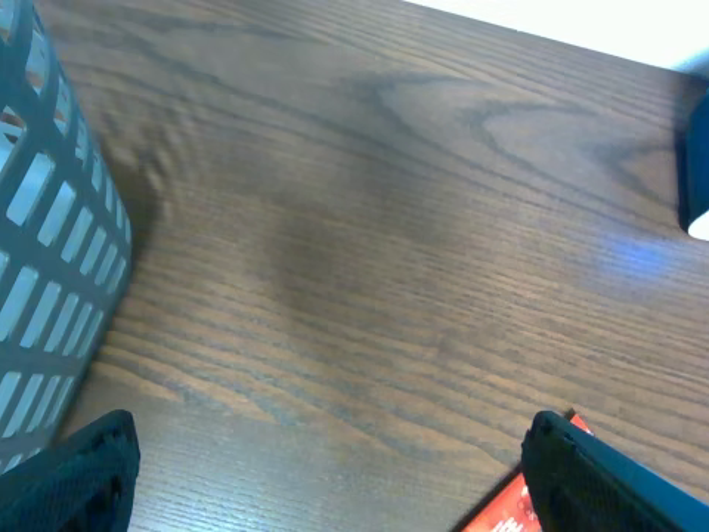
> Check whether pixel (228, 83) lies at a greater depth than pixel (579, 500). (Y/N)
Y
> When you look at this photo, can you tell me which of the two, pixel (414, 383) or pixel (59, 232), is positioned farther away from the camera that took it?
That's pixel (414, 383).
> Please give distance of pixel (414, 383) from pixel (265, 475). In meters, please.
I get 0.109 m.
> Say which is more distant from the camera: pixel (265, 475) or pixel (5, 201).
pixel (265, 475)
> How far back from the lens is pixel (374, 365)? In meters, please.
Looks like 0.316 m.
> Could you tell me how far apart pixel (59, 232) and pixel (579, 500) really are? In meters, please.
They're about 0.189 m apart.
> Pixel (228, 83) and pixel (5, 201): distance? In meters, please.
Roughly 0.254 m in a straight line.
